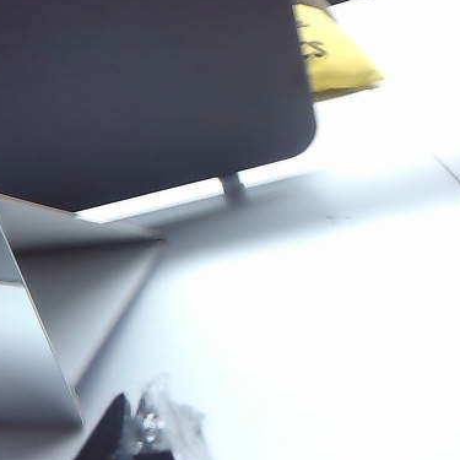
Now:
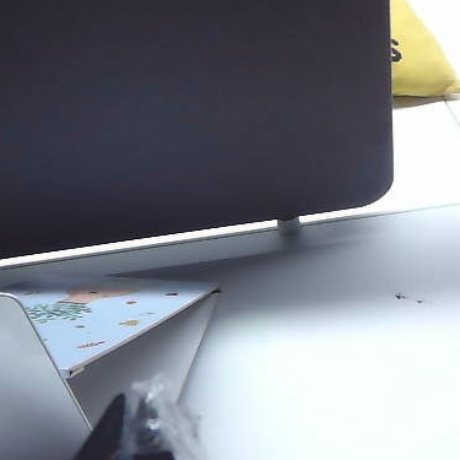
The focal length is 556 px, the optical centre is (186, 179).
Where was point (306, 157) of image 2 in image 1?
[233, 102]
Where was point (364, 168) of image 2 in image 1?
[288, 111]
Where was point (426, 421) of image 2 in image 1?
[355, 299]
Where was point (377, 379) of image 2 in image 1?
[309, 278]
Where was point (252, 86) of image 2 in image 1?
[176, 29]
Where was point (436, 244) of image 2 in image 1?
[363, 181]
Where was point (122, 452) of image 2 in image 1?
on the gripper
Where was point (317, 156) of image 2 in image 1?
[243, 100]
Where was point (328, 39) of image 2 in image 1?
out of view
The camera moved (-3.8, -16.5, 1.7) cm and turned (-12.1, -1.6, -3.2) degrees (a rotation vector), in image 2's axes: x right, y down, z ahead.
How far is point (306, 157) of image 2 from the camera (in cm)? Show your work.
Same point in image 1: (233, 102)
Lens distortion: small
Without the rotation = (233, 102) rotated by (12.1, 1.6, 3.2) degrees = (260, -20)
Parallax in y = -20 - 157 = -177 px
Pixels from centre = -20 - 179 = -199 px
Depth = (focal length * move down - pixels from centre * move ahead) / parallax = (556 * (-16.5) - (-199) * 1.7) / (-177) = (-9174 - (-338.3)) / (-177) = -8835.7 / (-177) = 49.9 cm
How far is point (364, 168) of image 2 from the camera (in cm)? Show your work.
Same point in image 1: (288, 111)
Lens distortion: small
Without the rotation = (288, 111) rotated by (12.1, 1.6, 3.2) degrees = (317, -7)
Parallax in y = -7 - 168 = -175 px
Pixels from centre = -7 - 179 = -186 px
Depth = (focal length * move down - pixels from centre * move ahead) / parallax = (556 * (-16.5) - (-186) * 1.7) / (-175) = (-9174 - (-316.2)) / (-175) = -8857.8 / (-175) = 50.6 cm
